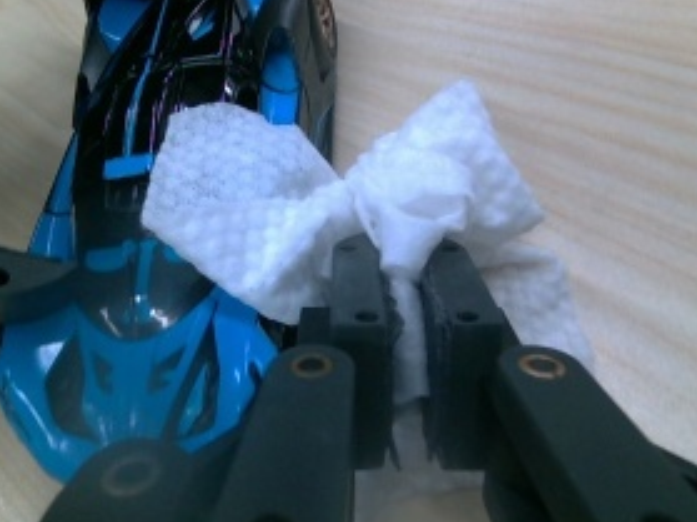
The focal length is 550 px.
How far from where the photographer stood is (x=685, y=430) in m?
0.095

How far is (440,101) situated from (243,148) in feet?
0.112

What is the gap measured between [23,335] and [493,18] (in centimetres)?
13.5

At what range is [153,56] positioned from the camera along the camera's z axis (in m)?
0.119

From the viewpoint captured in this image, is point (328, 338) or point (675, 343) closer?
point (328, 338)

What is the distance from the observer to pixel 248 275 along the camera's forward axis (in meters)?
0.083

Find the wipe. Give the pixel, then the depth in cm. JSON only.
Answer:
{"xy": [321, 216], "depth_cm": 8.6}

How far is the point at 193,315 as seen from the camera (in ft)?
0.338

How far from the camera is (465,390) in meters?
0.069

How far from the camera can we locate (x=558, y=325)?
0.093m

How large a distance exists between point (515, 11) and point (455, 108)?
0.241 ft

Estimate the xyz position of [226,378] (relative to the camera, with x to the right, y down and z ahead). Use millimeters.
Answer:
(-19, 19, 87)

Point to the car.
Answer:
(168, 258)

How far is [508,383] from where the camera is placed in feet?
0.204

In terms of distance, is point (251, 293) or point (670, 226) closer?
point (251, 293)

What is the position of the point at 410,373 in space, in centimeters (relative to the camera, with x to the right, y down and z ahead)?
(0.9, 1.6, 7.8)

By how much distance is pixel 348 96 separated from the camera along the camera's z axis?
146mm

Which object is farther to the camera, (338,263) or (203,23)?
(203,23)

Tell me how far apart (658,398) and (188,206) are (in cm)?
8.9
